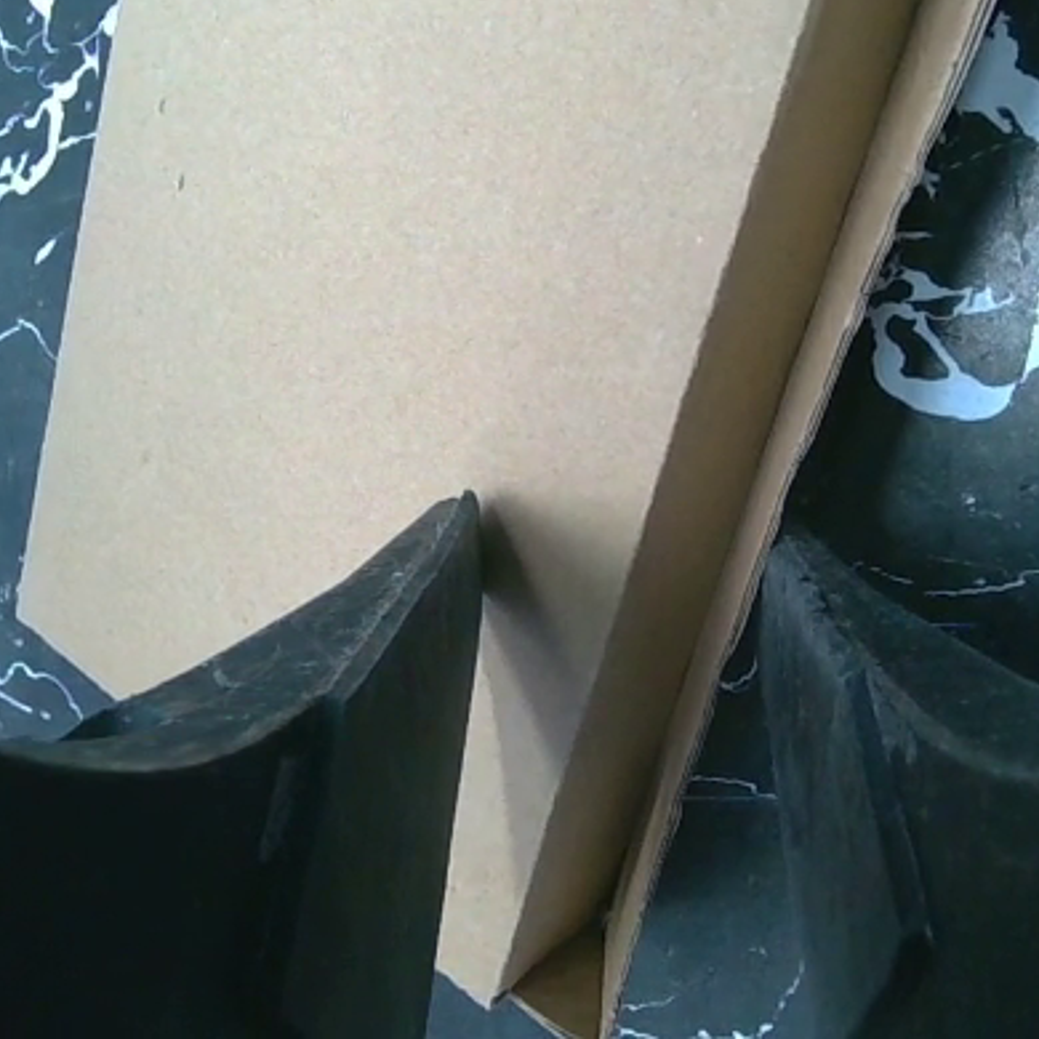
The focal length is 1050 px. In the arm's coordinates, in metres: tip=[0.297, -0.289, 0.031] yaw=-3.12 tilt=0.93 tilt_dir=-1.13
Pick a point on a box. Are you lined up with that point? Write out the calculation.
Box: pixel (518, 139)
Spot straight below the gripper: (618, 539)
Error right in the picture ~ -0.008 m
Error up in the picture ~ 0.054 m
Picture right, in the arm's axes = (cos(yaw), sin(yaw)) = (cos(-3.12), sin(-3.12)) = (-1.000, -0.022)
Picture up, in the arm's axes = (-sin(yaw), cos(yaw)) = (0.022, -1.000)
Move = error right * picture right + error up * picture up = -0.008 * (-1.000, -0.022) + 0.054 * (0.022, -1.000) = (0.009, -0.054) m
Target = tip + move = (0.297, -0.289) + (0.009, -0.054) = (0.306, -0.343) m
Length of the move = sqrt(0.009**2 + (-0.054)**2) = 0.055 m
Lined up (within 0.02 m)? 0.055 >= 0.02, so no
